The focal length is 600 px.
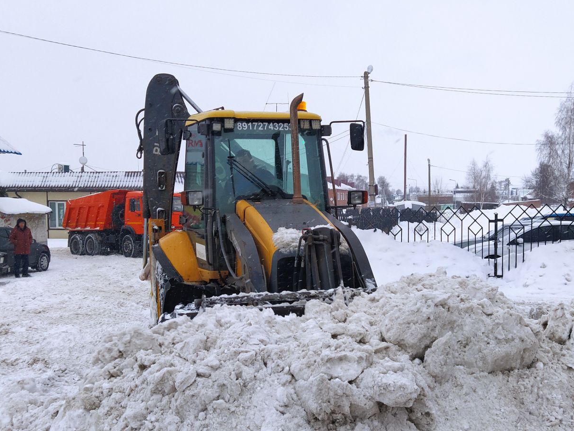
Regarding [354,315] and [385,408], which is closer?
[385,408]

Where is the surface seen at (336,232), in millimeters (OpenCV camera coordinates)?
(464, 162, 5652)

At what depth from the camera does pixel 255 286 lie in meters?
5.49

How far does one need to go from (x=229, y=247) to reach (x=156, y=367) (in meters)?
2.59

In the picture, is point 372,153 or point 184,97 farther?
point 372,153

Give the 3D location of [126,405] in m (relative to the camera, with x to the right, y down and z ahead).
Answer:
(-0.99, 1.18, 3.73)

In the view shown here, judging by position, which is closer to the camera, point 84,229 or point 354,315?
point 354,315

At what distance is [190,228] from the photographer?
7230 millimetres

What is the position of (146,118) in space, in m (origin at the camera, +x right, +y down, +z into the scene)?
(-1.96, -1.36, 8.62)

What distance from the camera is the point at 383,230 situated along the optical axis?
780 inches

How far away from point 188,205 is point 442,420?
13.5 ft

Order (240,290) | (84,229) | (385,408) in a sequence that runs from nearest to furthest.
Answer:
(385,408)
(240,290)
(84,229)

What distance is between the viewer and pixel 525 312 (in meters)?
4.86

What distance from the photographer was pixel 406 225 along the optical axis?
26.6 m

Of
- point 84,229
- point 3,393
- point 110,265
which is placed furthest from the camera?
point 84,229

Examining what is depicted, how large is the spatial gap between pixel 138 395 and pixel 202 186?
130 inches

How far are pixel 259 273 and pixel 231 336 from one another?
1549 mm

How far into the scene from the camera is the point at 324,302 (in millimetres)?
4745

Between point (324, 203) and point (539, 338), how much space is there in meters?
3.28

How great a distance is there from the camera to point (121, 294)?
13.2 metres

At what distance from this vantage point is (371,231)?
56.7 feet

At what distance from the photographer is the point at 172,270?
680 centimetres

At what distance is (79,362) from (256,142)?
11.0ft
